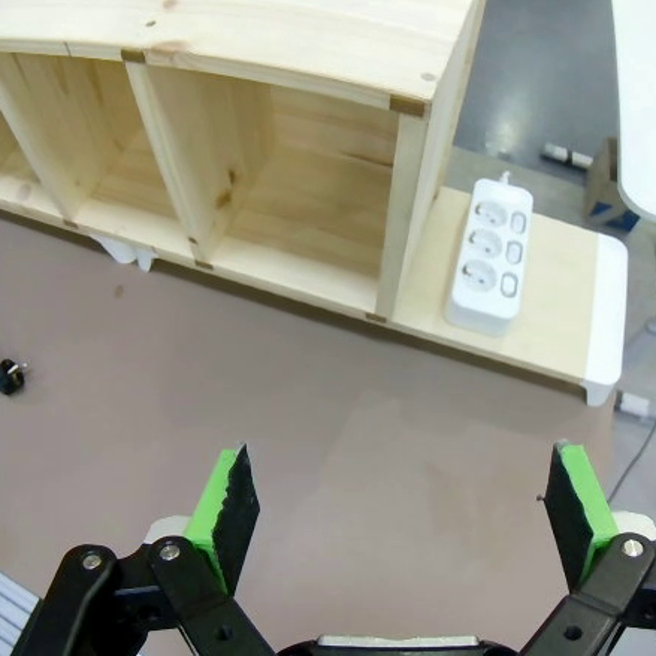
**Question:** To bring the white power strip near column 495, row 248 to the plug near column 6, row 375, is the motion to the right or to the left in the image?
**Answer:** Left.

**Question:** In the robot's view, is the white power strip near column 495, row 248 wider than 0.1 m?
**Answer:** No.

**Question:** To get the plug near column 6, row 375 onto the white power strip near column 495, row 248, is the required image direction down or up?
**Answer:** Up.

